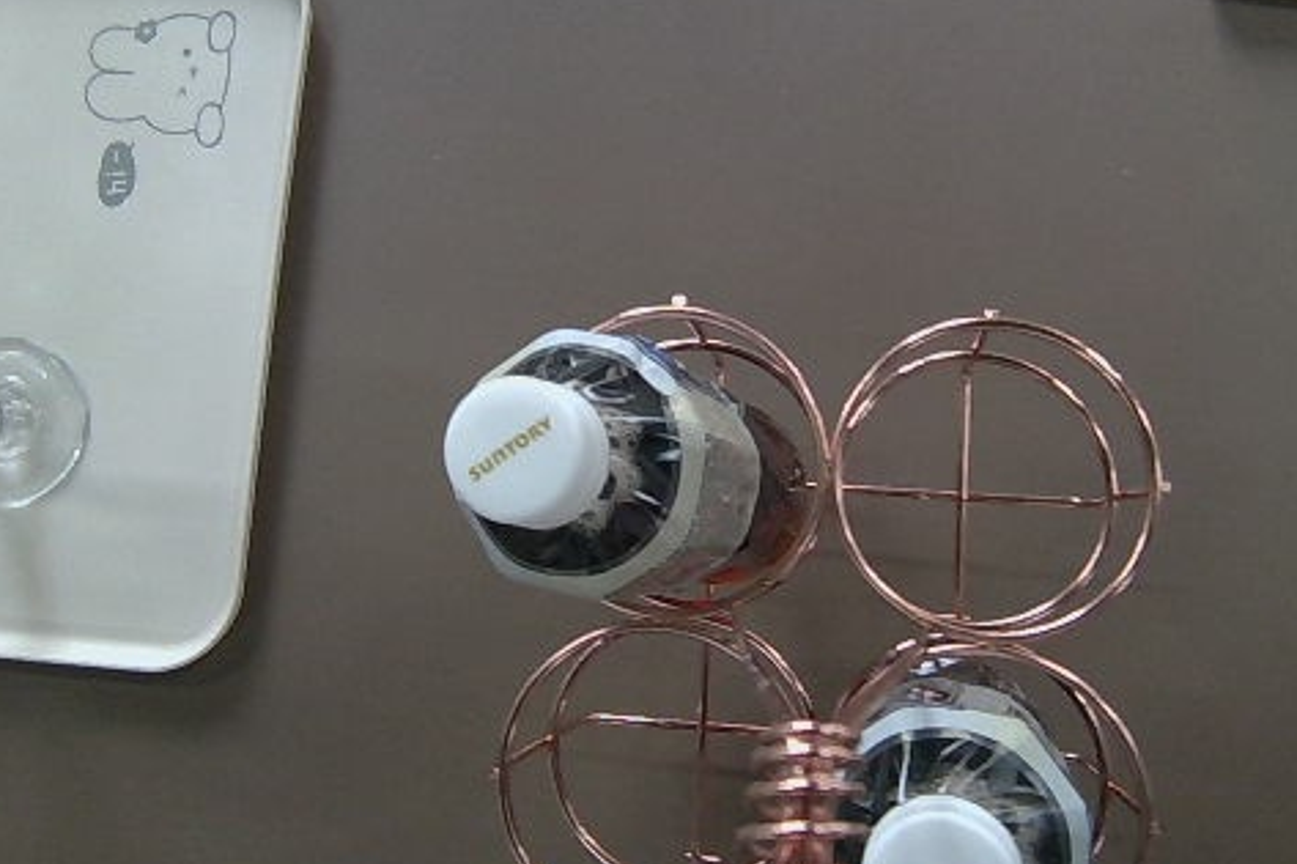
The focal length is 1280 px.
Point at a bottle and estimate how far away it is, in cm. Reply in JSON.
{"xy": [612, 475], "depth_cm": 28.9}
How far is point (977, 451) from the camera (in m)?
0.507
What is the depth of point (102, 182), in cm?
53.8
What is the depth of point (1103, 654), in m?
0.496
